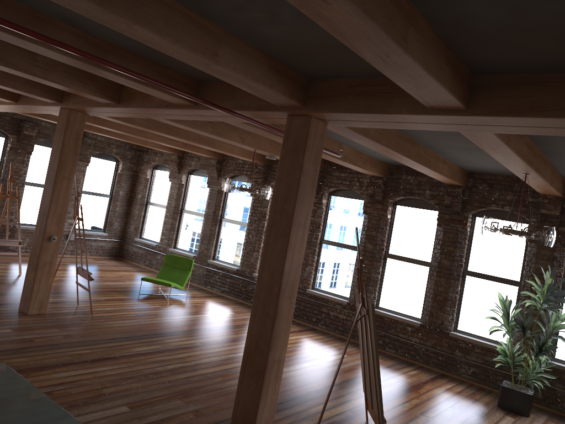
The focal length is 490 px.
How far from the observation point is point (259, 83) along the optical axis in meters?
3.94

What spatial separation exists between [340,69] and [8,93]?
20.7ft

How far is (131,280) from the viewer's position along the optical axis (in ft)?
36.5

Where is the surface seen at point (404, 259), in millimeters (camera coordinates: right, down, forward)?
(2234, 1281, 8974)

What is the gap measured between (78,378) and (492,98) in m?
4.88

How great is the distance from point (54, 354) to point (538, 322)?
661 centimetres

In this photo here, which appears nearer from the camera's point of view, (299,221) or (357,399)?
(299,221)

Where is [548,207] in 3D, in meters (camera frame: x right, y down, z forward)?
(4.00, 0.27, 7.34)

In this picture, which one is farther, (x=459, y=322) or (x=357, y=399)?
(x=459, y=322)

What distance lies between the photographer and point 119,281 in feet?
35.3

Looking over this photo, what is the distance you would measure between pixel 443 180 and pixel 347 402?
12.4 ft

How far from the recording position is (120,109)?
6.40 m

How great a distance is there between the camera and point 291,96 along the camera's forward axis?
14.1 feet

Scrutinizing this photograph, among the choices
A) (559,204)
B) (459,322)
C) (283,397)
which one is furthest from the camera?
(459,322)

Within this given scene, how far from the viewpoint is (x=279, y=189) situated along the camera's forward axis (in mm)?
4656

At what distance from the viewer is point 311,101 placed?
14.5 feet

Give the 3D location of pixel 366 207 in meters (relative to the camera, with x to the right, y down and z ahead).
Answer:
(1.61, 0.35, 9.36)

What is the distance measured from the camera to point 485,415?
21.2ft

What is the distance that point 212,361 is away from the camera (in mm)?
6575

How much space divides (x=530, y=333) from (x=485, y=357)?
1.17 m

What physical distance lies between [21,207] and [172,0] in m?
10.3

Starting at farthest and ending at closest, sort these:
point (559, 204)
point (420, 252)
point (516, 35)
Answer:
point (420, 252), point (559, 204), point (516, 35)

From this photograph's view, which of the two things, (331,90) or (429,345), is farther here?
(429,345)
